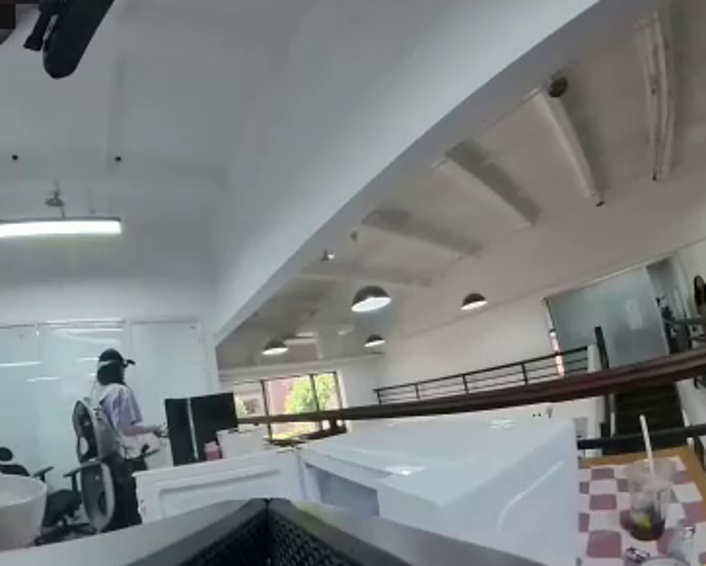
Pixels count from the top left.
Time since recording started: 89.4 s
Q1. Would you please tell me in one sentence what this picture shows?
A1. The picture shows a bright, high-ceilinged room with a person in a cap standing on the left, white furniture in the middle and a drink on a checkered surface at the right.

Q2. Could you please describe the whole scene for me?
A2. This is a tilted, wide view of a bright indoor space with white walls, a high ceiling and several hanging dome lamps. On the left, a person in a dark cap stands near office chairs and a dark screen or panel, while glossy white surfaces fill the lower middle. On the right, a clear cup with a straw sits on a red and white checkered surface, with dark railings and a staircase beyond.

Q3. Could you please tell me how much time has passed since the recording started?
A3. 89.4 seconds

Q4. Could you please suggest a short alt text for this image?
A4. A person in a cap stands in a bright, office-like room with hanging dome lamps.

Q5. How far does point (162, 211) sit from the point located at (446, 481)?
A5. 12.8 feet

